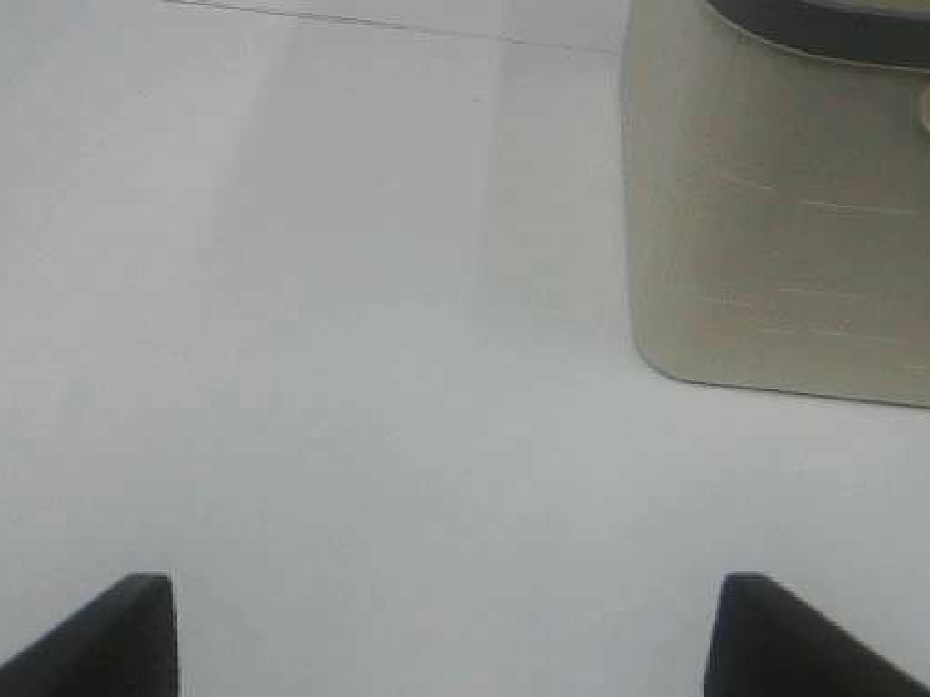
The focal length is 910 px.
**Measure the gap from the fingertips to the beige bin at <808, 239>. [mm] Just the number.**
327

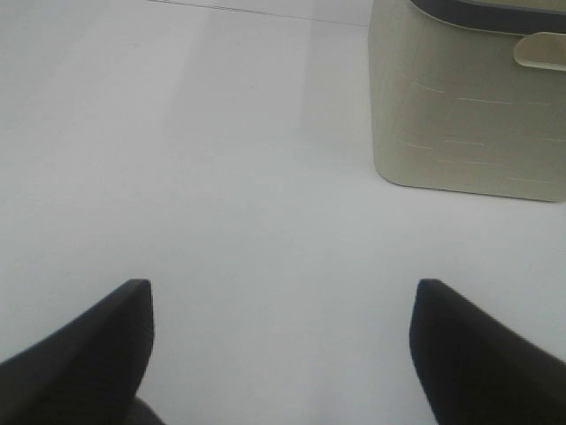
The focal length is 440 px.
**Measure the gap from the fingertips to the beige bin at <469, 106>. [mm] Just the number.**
323

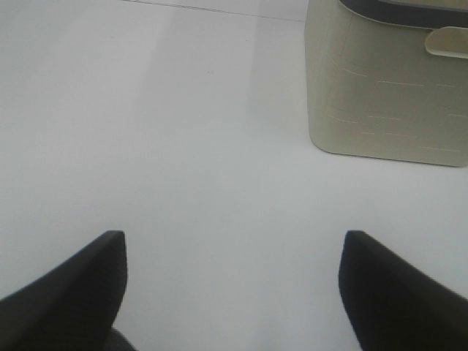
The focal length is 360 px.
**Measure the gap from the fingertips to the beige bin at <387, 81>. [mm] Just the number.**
317

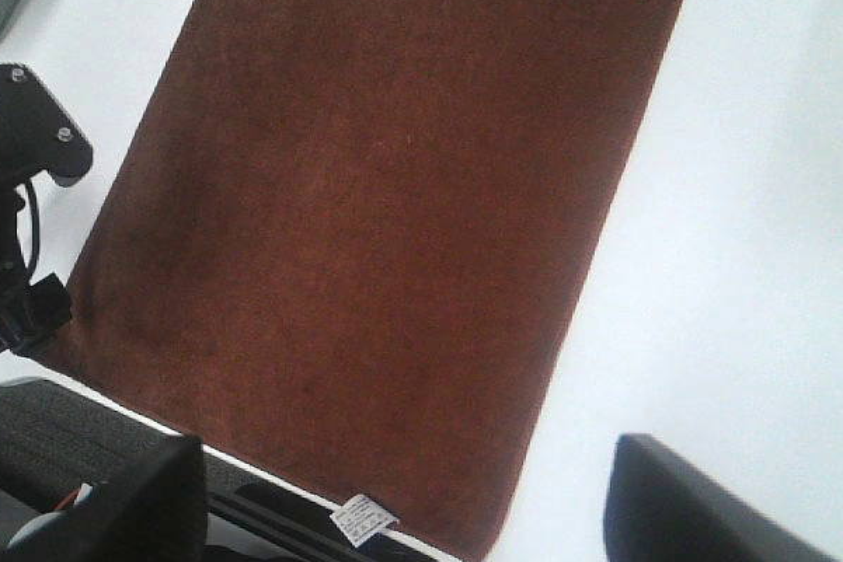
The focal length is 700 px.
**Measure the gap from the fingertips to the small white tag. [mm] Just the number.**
316

